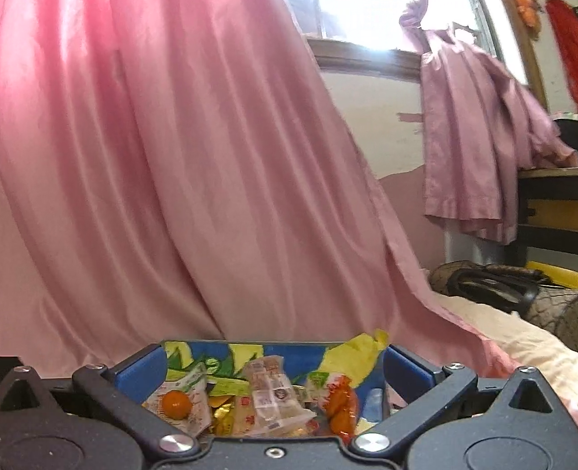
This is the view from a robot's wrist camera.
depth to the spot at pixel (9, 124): 37.8 centimeters
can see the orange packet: Y
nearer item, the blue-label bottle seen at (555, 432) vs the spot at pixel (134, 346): can't see any blue-label bottle
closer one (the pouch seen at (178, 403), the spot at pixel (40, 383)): the spot at pixel (40, 383)
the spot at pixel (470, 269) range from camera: 59.7 centimeters
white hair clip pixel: not in this picture
